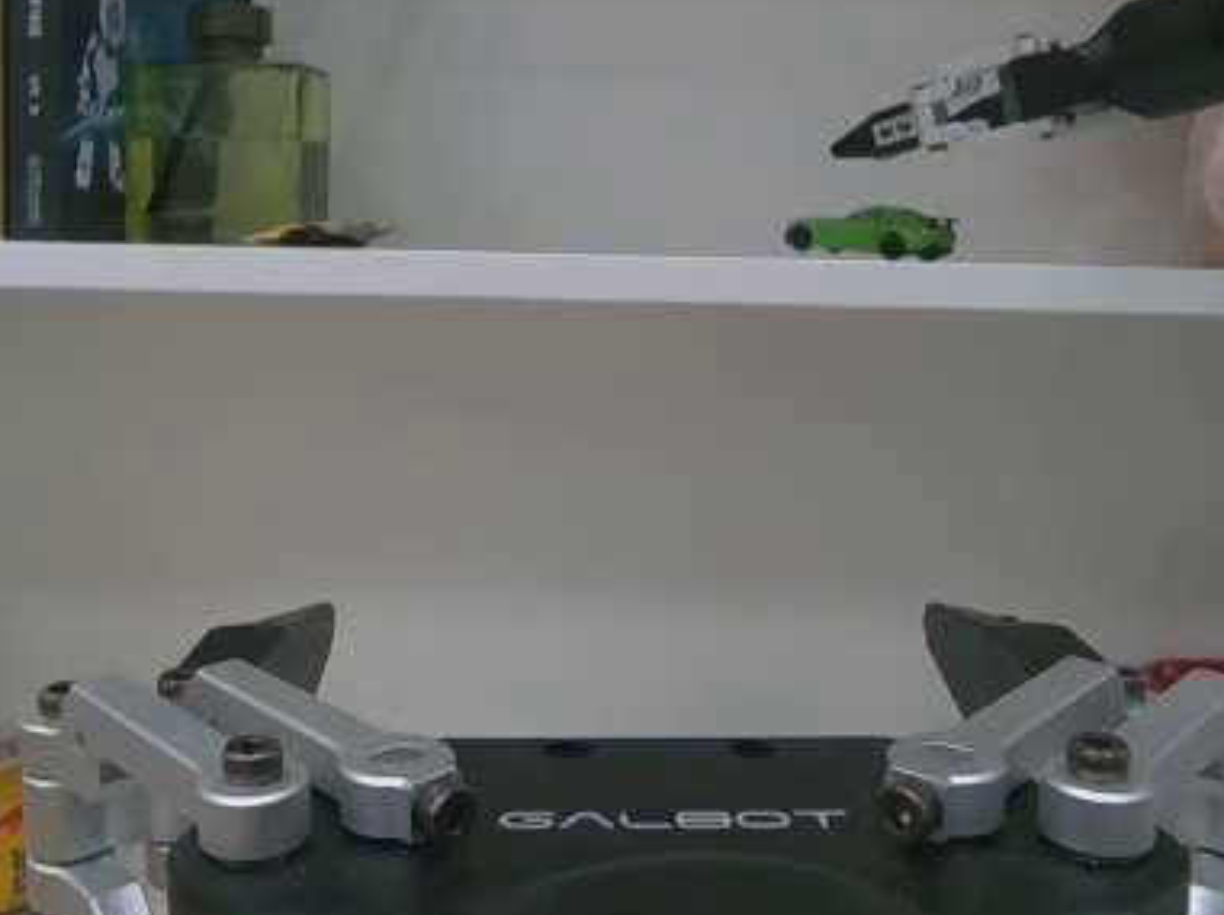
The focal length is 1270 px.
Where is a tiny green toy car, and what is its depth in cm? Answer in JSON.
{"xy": [894, 232], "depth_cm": 58.5}
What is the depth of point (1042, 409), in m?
0.745
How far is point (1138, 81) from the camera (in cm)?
47.8
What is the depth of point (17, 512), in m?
0.755
